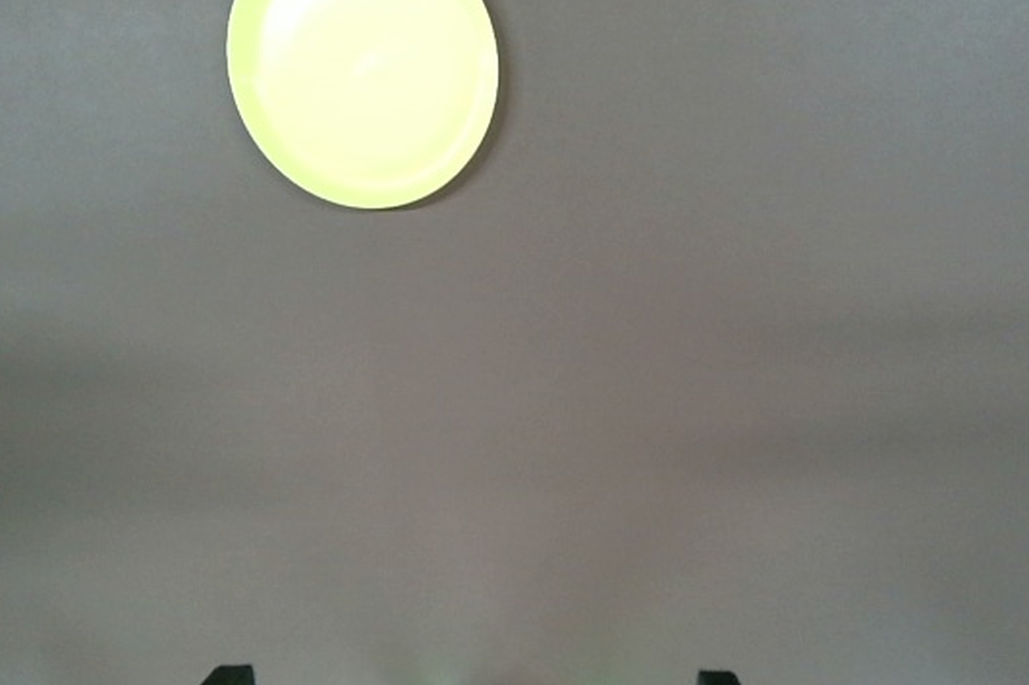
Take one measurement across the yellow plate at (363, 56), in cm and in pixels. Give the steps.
Physical size ≈ 18.5 cm
Edge pixels: (230, 80), (497, 80)
Apparent size = 497 - 230 = 267 px
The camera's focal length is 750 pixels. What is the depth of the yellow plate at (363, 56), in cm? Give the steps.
Distance from the camera = focal length × physical size / apparent size = 750 × 18.5 / 267 = 52.0 cm
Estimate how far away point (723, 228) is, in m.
0.559
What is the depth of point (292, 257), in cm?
57.3
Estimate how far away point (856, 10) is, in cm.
50.6
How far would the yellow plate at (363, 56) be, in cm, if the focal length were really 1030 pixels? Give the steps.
Distance from the camera = focal length × physical size / apparent size = 1030 × 18.5 / 267 = 71.4 cm
